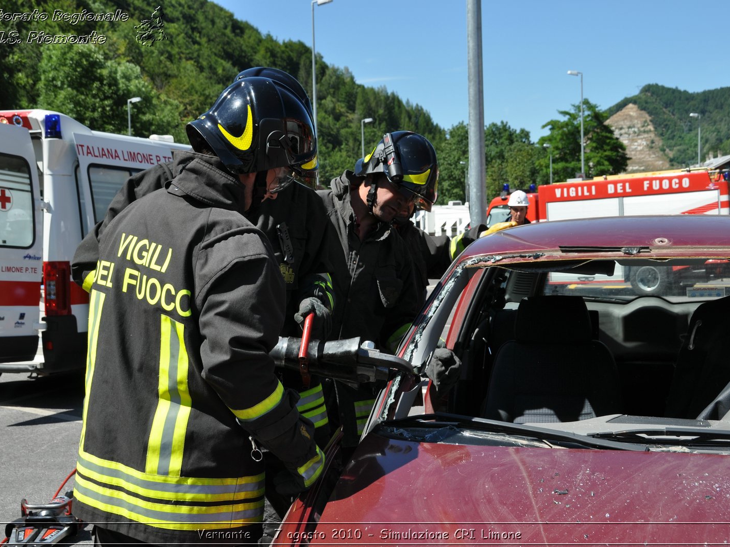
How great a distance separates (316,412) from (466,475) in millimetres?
1037

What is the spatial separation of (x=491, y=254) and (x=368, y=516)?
1189 millimetres

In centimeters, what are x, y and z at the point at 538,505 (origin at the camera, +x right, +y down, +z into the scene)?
(38, 51, 145)

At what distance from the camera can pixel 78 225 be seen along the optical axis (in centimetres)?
594

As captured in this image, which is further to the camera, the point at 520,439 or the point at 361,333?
the point at 361,333

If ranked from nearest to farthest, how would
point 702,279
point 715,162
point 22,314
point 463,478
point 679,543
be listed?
point 679,543 < point 463,478 < point 702,279 < point 22,314 < point 715,162

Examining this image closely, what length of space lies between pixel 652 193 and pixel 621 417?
569 inches

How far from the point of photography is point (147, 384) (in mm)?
1583

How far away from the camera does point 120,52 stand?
59.4 m

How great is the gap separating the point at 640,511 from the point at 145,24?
8.18 meters

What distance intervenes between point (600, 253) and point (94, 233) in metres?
1.71

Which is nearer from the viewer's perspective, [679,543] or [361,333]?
[679,543]

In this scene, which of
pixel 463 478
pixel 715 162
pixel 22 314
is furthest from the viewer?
pixel 715 162

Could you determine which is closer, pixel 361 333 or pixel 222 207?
pixel 222 207

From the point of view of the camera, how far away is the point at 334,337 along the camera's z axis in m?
3.02

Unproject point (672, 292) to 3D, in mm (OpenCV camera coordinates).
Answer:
(1671, 104, 3604)

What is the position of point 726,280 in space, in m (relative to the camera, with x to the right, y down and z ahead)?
(1.42, 0.03, 2.60)

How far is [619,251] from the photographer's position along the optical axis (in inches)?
84.3

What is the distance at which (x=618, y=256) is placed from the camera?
6.99 ft

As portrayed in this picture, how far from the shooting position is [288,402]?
5.25ft

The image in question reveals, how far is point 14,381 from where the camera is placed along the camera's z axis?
286 inches

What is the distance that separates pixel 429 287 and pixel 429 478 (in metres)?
14.3

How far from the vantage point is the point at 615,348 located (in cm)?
356
